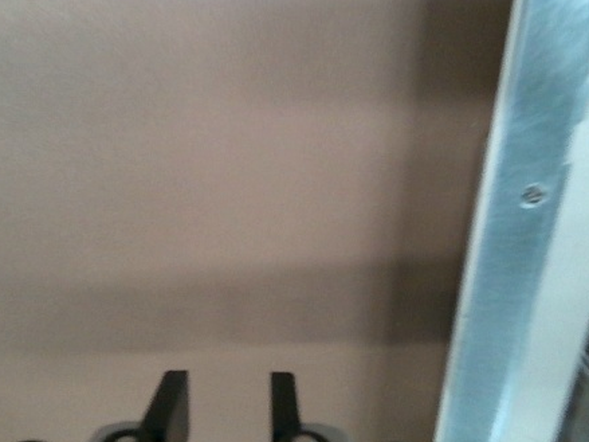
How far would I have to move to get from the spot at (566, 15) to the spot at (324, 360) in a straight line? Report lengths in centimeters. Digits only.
15.0
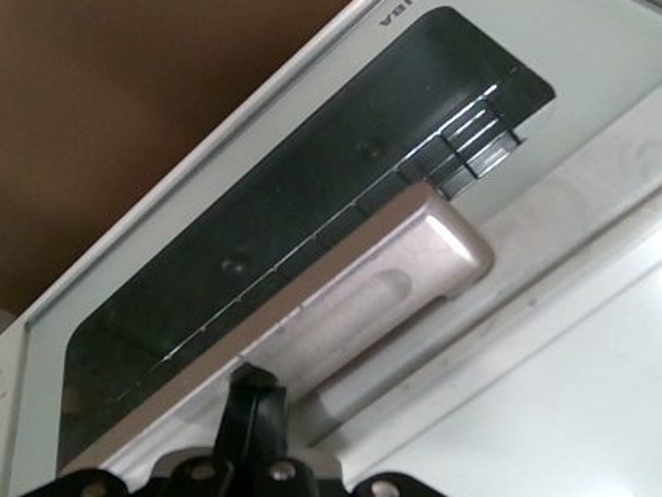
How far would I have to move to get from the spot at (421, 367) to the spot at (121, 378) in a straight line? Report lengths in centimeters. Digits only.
14.8
